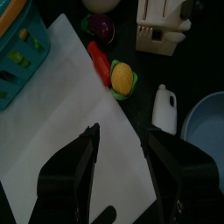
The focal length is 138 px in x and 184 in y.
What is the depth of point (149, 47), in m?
0.23
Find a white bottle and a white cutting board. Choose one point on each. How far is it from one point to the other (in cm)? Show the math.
White bottle: pixel (163, 109), depth ≈ 21.0 cm
White cutting board: pixel (61, 114), depth ≈ 25.8 cm
Gap across the image ≈ 17.5 cm
Depth gap = 25.8 - 21.0 = 4.8 cm
Distance = √(gap across the image² + depth gap²) = √(17.5² + 4.8²) = 18.1 cm
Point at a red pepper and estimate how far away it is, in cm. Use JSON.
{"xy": [101, 60], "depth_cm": 23.4}
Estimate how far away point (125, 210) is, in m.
0.22
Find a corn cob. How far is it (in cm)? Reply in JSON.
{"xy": [122, 79], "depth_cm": 19.0}
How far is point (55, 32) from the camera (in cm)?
28.4
